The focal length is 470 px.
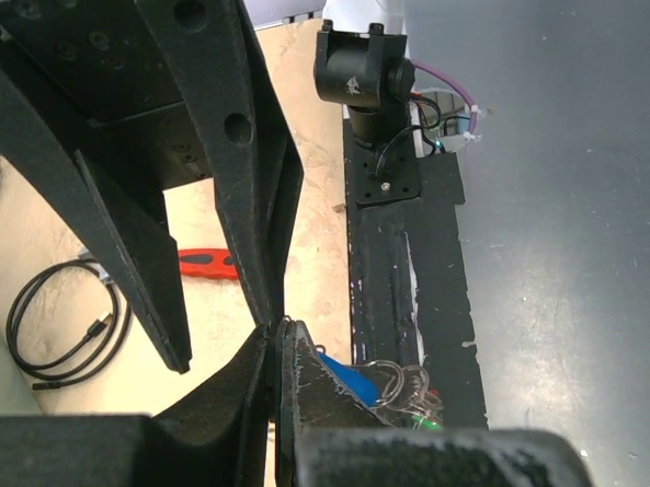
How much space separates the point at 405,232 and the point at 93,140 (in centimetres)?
37.6

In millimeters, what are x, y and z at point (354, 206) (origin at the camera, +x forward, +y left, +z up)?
(521, -32, 41)

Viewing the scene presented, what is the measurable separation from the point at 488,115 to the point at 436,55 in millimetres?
116

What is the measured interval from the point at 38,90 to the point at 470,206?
0.424 metres

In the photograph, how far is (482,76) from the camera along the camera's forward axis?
56.0 centimetres

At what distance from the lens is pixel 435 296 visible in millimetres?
452

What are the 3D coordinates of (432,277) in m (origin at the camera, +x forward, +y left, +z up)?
(0.461, -0.103, -0.033)

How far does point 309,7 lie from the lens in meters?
0.715

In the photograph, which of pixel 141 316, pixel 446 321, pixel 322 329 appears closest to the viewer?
pixel 141 316

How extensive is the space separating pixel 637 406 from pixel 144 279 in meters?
0.394

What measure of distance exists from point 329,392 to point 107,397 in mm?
475

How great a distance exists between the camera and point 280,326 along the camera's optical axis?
138 millimetres

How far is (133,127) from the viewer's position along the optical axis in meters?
0.162

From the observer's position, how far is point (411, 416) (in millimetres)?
401

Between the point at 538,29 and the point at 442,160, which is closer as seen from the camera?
the point at 442,160

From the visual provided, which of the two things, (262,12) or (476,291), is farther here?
(262,12)

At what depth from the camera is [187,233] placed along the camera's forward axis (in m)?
0.558

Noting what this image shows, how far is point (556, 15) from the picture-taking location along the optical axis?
576 mm

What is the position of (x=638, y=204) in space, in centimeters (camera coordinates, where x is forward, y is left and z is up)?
(45.0, -29.2, 3.7)

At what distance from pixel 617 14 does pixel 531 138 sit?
7.92 inches

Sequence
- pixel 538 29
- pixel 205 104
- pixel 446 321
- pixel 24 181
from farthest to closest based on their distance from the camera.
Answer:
pixel 24 181
pixel 538 29
pixel 446 321
pixel 205 104

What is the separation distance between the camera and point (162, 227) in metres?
0.183

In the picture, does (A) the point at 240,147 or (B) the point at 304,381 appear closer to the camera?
(B) the point at 304,381
